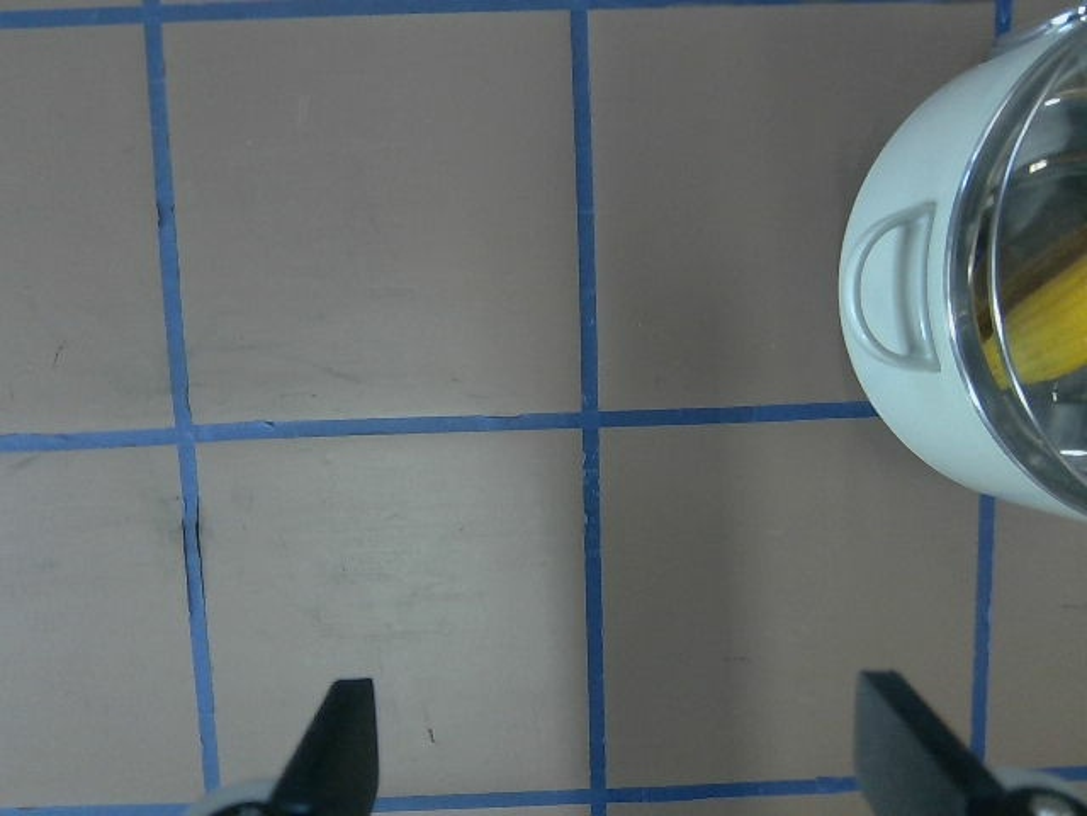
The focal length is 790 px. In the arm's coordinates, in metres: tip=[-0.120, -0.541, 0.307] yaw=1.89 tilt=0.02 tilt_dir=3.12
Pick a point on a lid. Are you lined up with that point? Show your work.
Lid: at (1016, 301)
Going straight down, the gripper lands at: (566, 460)
Gap right in the picture ≈ 0.231 m
Gap up in the picture ≈ 0.089 m
Picture right, in the arm's axes = (cos(yaw), sin(yaw)) = (cos(1.89), sin(1.89)) = (-0.314, 0.949)
Picture up, in the arm's axes = (-sin(yaw), cos(yaw)) = (-0.949, -0.314)
Move = gap right × picture right + gap up × picture up = 0.231 × (-0.314, 0.949) + 0.089 × (-0.949, -0.314) = (-0.157, 0.191) m
Target = tip + move = (-0.120, -0.541) + (-0.157, 0.191) = (-0.277, -0.350) m
Length of the move = √((-0.157)² + 0.191²) = 0.247 m
Lined up (within 0.02 m)? 0.247 ≥ 0.02, so no
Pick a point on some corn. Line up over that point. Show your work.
Corn: at (1047, 322)
Going straight down, the gripper lands at: (566, 460)
Gap right in the picture ≈ 0.234 m
Gap up in the picture ≈ 0.077 m
Picture right, in the arm's axes = (cos(yaw), sin(yaw)) = (cos(1.89), sin(1.89)) = (-0.314, 0.949)
Picture up, in the arm's axes = (-sin(yaw), cos(yaw)) = (-0.949, -0.314)
Move = gap right × picture right + gap up × picture up = 0.234 × (-0.314, 0.949) + 0.077 × (-0.949, -0.314) = (-0.147, 0.198) m
Target = tip + move = (-0.120, -0.541) + (-0.147, 0.198) = (-0.267, -0.343) m
Length of the move = √((-0.147)² + 0.198²) = 0.247 m
Lined up before the move (within 0.02 m)? 0.247 ≥ 0.02, so no
